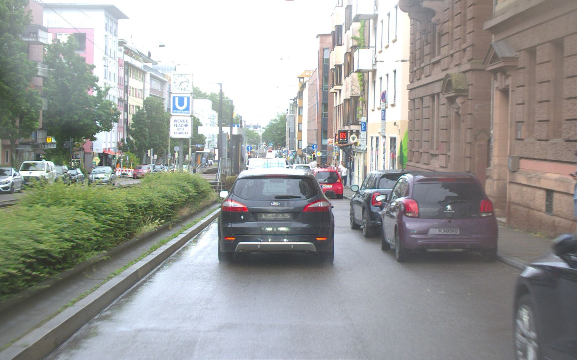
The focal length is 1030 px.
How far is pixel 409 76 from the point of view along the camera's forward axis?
45.5 metres

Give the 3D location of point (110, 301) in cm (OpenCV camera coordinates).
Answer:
(-185, 131, 1081)

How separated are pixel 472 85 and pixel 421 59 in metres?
12.4

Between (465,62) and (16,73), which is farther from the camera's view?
(16,73)

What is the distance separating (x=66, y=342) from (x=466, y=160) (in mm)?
23649

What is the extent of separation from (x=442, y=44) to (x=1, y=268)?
29908mm

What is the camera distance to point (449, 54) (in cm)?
3531

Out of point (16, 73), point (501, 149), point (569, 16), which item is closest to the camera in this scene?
point (569, 16)

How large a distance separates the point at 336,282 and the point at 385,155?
1673 inches

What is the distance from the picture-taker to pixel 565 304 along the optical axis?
6428 millimetres

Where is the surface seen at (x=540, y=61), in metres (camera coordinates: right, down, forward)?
(5.63, -2.54, 22.83)

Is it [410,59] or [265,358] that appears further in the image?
[410,59]

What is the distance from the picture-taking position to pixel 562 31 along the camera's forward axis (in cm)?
2044

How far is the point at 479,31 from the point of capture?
29.1m

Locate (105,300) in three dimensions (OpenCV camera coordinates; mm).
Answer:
(-1874, 1281, 10653)

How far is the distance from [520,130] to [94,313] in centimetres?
1564

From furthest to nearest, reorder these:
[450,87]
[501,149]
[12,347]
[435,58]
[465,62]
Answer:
[435,58] → [450,87] → [465,62] → [501,149] → [12,347]

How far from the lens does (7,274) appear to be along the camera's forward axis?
8.38m

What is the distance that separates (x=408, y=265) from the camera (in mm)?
16413

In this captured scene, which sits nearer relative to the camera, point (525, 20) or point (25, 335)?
point (25, 335)

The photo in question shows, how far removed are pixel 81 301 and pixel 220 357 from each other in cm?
254

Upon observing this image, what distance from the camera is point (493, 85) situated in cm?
2880

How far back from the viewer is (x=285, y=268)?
15803mm
